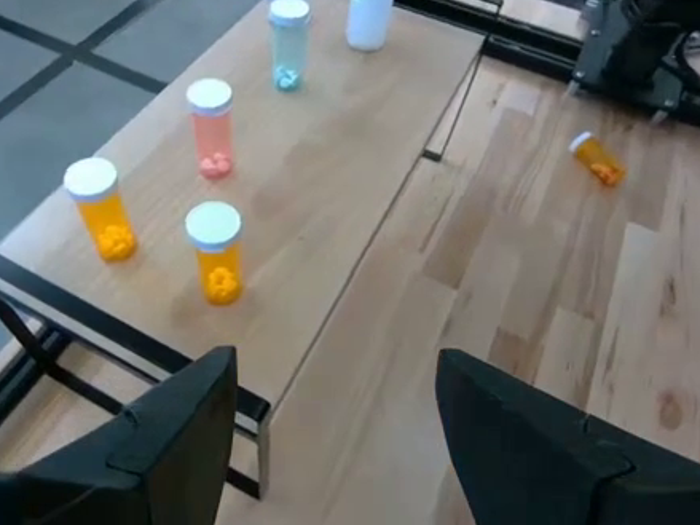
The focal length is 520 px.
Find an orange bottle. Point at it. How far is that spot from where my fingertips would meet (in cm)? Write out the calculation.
Where the fingertips would meet: at (347, 373), depth ≈ 11.0 cm
Orange bottle: at (595, 157), depth ≈ 56.8 cm
Ahead = object depth - fingertip depth = 56.8 - 11.0 = 45.8 cm
Right of the fingertips ≈ 31.7 cm
Down from the fingertips ≈ -15.9 cm
Total distance = sqrt(ahead^2 + right^2 + down^2) = sqrt(45.8^2 + 31.7^2 + (-15.9)^2) = 57.9 cm
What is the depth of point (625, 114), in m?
0.635
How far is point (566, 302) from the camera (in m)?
0.483
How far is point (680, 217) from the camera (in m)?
0.546
